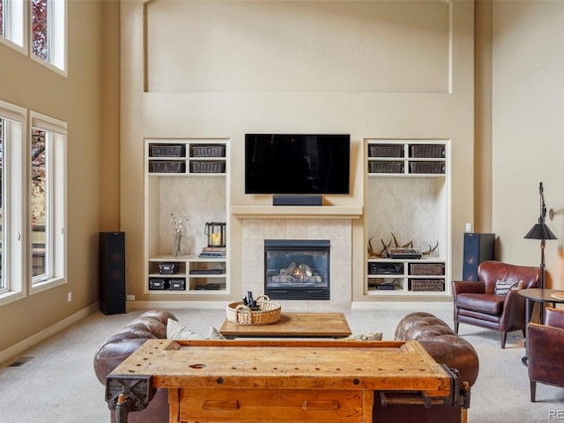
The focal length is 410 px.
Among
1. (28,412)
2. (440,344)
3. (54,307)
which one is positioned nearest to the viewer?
(440,344)

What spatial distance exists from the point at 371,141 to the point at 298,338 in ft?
10.9

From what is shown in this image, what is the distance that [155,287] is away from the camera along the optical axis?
19.8ft

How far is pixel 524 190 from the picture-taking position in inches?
204

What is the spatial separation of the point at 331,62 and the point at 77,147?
365 centimetres

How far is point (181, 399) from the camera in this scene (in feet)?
5.59

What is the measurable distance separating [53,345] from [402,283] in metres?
4.59

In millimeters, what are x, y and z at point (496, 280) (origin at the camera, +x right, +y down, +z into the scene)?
(2555, 820, 4836)

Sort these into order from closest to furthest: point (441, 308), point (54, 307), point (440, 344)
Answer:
point (440, 344), point (54, 307), point (441, 308)

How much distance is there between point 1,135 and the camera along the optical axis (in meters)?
4.14

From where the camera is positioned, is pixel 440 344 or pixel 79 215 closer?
pixel 440 344

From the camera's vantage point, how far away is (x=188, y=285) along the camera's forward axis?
6.05m

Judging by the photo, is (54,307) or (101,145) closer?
(54,307)

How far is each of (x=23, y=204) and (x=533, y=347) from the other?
4796 mm

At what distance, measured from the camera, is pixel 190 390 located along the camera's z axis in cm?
170

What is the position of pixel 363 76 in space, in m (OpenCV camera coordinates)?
(1.19, -1.96, 5.98)

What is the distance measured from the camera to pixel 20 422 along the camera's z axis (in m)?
2.84

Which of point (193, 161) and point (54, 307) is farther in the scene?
point (193, 161)

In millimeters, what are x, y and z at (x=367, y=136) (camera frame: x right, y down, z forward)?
(1232, -1074, 5890)

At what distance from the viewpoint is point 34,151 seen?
4695mm

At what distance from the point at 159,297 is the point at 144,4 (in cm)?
424

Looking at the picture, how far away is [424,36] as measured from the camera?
19.6ft

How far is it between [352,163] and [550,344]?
11.7 ft
